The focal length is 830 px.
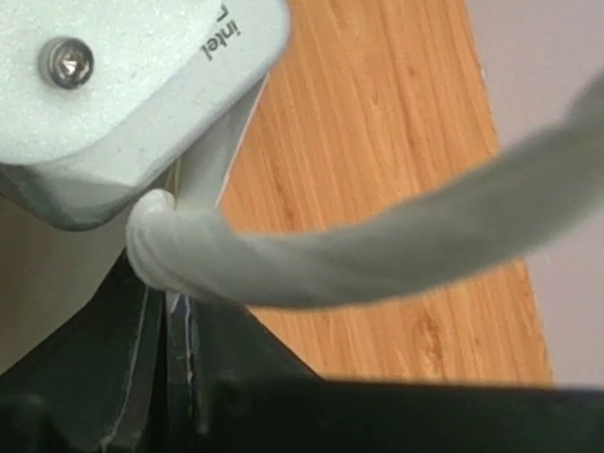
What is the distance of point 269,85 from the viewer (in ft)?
1.669

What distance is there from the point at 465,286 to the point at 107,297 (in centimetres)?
56.1

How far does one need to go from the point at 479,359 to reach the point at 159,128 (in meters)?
0.590

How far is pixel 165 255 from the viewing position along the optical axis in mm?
99

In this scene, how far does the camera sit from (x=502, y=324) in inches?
26.85

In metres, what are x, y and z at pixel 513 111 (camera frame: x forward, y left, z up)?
(0.690, -0.164, 0.093)

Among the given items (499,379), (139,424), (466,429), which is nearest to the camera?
(466,429)

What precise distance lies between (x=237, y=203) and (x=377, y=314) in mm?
142

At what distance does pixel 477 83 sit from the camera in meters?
0.691

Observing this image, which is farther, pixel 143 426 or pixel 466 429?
pixel 143 426

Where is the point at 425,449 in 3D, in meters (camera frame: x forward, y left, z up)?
(0.035, -0.005, -0.009)

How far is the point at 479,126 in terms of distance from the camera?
27.08 inches

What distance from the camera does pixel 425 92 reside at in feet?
2.079

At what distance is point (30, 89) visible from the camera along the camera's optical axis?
78 millimetres

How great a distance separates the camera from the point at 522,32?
66.7cm

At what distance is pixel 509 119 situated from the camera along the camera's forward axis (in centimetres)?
69.5

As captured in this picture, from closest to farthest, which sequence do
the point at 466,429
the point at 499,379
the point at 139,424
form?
the point at 466,429 < the point at 139,424 < the point at 499,379

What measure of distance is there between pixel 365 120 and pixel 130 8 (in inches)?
19.67

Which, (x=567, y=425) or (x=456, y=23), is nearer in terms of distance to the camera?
(x=567, y=425)

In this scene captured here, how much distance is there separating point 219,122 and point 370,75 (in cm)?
49.6

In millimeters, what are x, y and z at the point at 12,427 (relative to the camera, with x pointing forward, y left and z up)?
(35, 13, -9)

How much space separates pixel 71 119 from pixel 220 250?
0.024 metres
